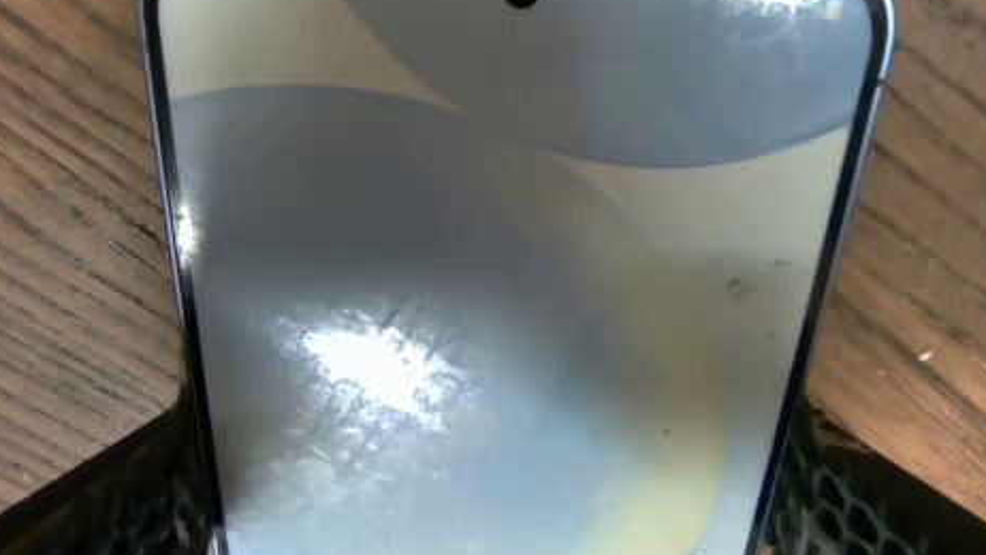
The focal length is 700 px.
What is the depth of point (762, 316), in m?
0.083
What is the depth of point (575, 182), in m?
0.076
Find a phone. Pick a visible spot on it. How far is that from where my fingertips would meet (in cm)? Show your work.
Where the fingertips would meet: pixel (496, 444), depth ≈ 9.5 cm
Phone: pixel (502, 199), depth ≈ 7.7 cm
Ahead = object depth - fingertip depth = 7.7 - 9.5 = -1.8 cm
Right of the fingertips ≈ 0.1 cm
Down from the fingertips ≈ -3.4 cm
Total distance = sqrt(ahead^2 + right^2 + down^2) = sqrt((-1.8)^2 + 0.1^2 + (-3.4)^2) = 3.8 cm
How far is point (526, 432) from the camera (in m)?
0.088
